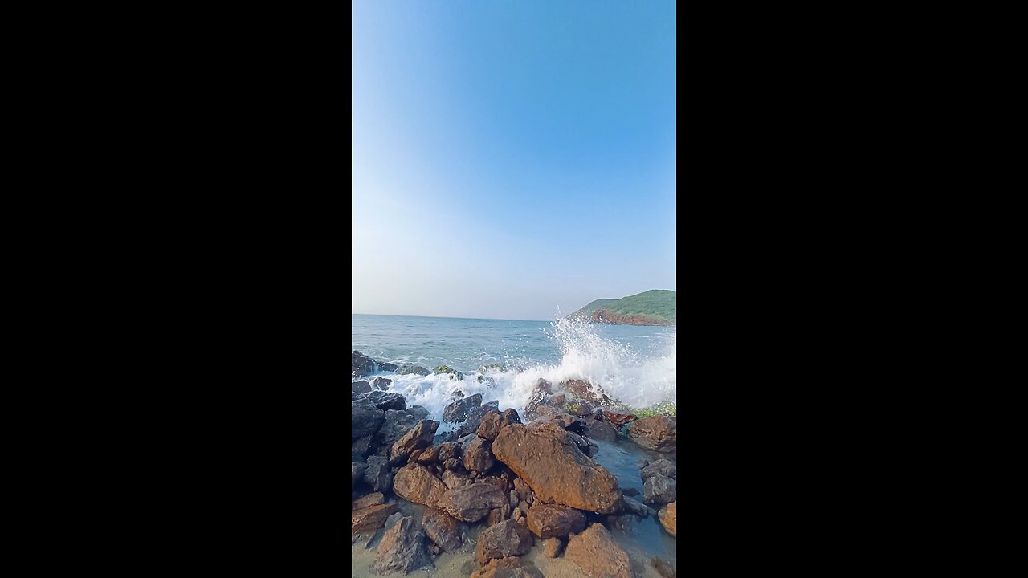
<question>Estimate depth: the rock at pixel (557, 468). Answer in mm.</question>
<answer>Looks like 3079 millimeters.</answer>
